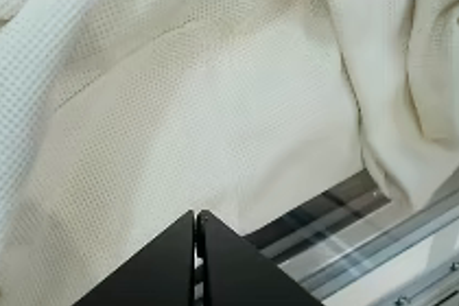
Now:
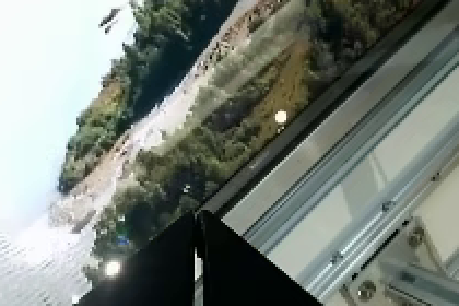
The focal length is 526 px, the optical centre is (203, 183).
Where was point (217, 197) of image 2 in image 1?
[341, 215]
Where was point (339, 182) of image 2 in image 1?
[433, 232]
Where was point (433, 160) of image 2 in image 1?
out of view
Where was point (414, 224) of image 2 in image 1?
out of view
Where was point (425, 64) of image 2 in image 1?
out of view
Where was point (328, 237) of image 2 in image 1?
[403, 279]
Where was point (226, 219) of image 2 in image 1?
[338, 237]
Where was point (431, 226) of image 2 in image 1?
out of view
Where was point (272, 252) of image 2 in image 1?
[359, 279]
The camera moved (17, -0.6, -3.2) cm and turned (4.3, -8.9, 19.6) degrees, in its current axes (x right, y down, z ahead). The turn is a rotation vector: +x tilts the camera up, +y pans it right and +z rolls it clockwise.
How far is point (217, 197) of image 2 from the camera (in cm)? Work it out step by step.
In image 1: (341, 215)
Lens distortion: small
Without the rotation = (341, 215) rotated by (-4.3, 8.9, -19.6) degrees = (442, 191)
Parallax in x = 442 - 217 = 225 px
Pixels from centre = 442 - 203 = 239 px
Depth = (focal length * move right - pixels from centre * move ahead) / parallax = (526 * 17 - 239 * (-3.2)) / 225 = (8942 - (-764.8)) / 225 = 9706.8 / 225 = 43.1 cm
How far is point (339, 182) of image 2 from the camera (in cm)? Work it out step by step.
In image 1: (433, 232)
Lens distortion: small
Without the rotation = (433, 232) rotated by (-4.3, 8.9, -19.6) degrees = (549, 175)
Parallax in x = 549 - 339 = 210 px
Pixels from centre = 549 - 203 = 346 px
Depth = (focal length * move right - pixels from centre * move ahead) / parallax = (526 * 17 - 346 * (-3.2)) / 210 = (8942 - (-1107.2)) / 210 = 10049.2 / 210 = 47.9 cm
